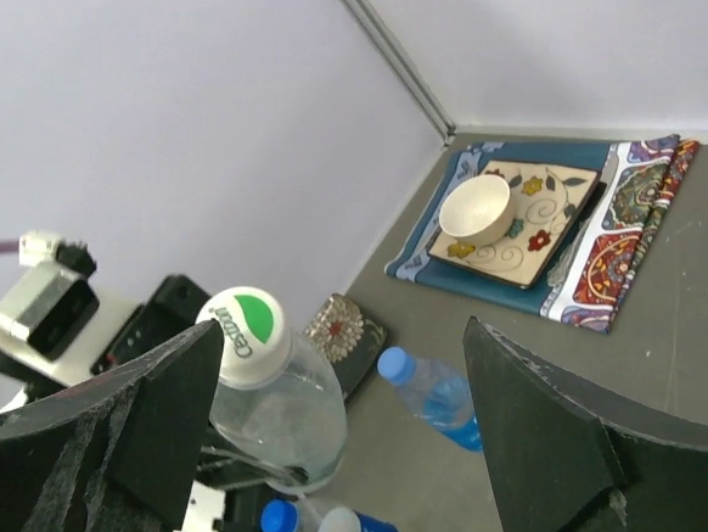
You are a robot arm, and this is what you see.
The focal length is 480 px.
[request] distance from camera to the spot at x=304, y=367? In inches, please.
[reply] 8.3 in
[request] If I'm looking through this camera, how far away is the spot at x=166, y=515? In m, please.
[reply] 0.104 m
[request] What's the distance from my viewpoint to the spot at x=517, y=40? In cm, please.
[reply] 72.2 cm
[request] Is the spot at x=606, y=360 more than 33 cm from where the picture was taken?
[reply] Yes
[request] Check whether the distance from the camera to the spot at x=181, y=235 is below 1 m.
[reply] Yes
